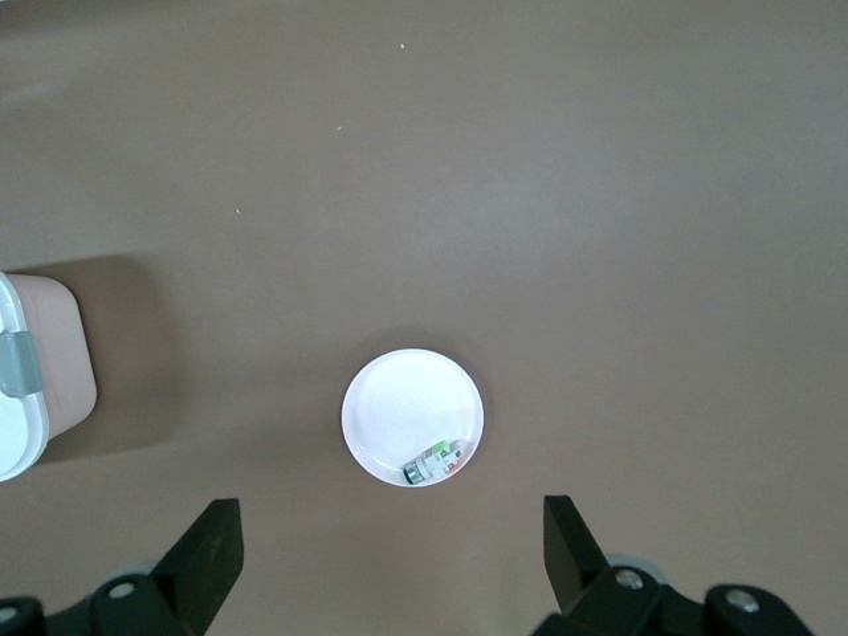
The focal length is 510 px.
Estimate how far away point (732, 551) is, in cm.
70.4
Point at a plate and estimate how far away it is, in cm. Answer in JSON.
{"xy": [414, 400], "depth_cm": 67.4}
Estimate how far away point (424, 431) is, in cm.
67.8
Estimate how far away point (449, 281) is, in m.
0.666
